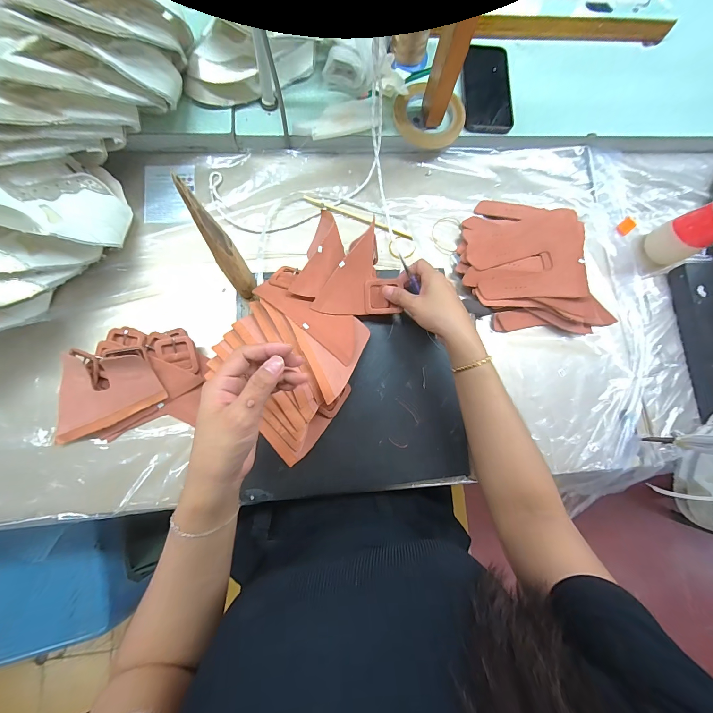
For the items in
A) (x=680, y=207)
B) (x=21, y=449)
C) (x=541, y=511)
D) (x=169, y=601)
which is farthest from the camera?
(x=680, y=207)

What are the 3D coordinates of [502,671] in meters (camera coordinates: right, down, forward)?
(0.076, 0.165, 0.164)

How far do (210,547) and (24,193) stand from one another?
17.04 inches

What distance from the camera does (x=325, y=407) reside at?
0.413 m

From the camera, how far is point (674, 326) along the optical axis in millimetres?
498

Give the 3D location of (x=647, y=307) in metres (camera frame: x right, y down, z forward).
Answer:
(0.468, -0.079, 0.503)

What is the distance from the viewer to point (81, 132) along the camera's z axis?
0.370 m

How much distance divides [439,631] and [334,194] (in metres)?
0.528

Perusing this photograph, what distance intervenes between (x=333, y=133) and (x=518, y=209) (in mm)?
315

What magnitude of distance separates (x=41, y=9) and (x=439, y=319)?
1.701ft

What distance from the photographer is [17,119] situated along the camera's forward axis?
1.050 feet

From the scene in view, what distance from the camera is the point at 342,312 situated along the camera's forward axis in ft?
1.370

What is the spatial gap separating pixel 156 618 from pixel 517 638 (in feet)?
0.918

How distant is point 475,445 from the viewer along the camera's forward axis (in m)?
0.364

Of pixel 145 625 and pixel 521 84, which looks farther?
pixel 521 84

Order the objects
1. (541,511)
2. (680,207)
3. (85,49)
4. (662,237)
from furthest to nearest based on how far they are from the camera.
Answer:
(680,207), (662,237), (85,49), (541,511)

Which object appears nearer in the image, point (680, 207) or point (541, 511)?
point (541, 511)

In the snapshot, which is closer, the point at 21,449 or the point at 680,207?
the point at 21,449

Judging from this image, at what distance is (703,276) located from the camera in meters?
0.489

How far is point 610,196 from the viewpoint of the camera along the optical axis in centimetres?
53.1

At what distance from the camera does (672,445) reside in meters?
0.400

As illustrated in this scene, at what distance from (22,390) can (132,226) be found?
0.879 feet

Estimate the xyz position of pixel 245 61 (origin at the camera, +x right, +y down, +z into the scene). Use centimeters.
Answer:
(-15.8, -42.0, 44.4)
